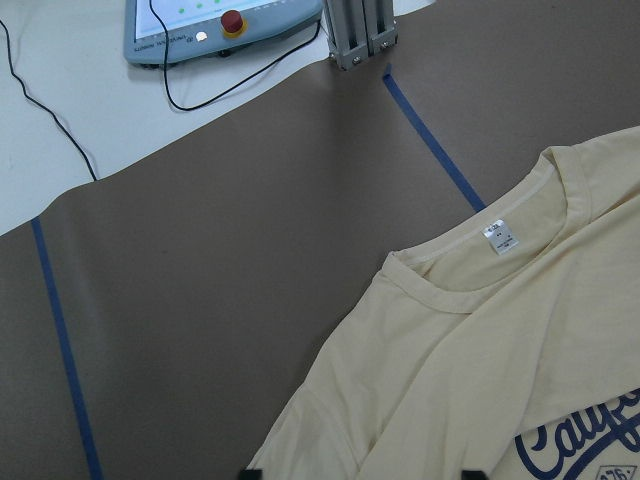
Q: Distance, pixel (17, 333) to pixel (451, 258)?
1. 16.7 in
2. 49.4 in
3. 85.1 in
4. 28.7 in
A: 1. 16.7 in
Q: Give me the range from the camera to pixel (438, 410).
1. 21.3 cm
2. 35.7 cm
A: 2. 35.7 cm
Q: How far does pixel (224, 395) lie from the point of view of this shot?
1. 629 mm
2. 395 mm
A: 2. 395 mm
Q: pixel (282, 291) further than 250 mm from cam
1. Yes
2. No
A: 1. Yes
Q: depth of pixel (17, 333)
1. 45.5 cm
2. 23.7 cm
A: 1. 45.5 cm
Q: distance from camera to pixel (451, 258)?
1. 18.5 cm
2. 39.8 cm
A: 2. 39.8 cm
